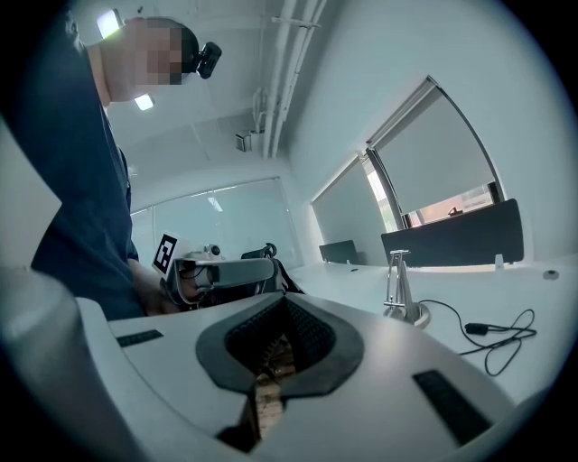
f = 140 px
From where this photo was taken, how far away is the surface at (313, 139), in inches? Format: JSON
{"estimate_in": 62}
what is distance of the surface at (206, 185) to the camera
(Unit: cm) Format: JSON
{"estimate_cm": 219}
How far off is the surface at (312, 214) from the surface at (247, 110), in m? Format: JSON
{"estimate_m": 2.39}
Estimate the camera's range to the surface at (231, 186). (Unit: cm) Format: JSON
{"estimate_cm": 227}
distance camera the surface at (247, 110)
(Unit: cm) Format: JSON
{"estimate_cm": 210}
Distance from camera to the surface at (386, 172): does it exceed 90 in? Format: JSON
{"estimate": false}
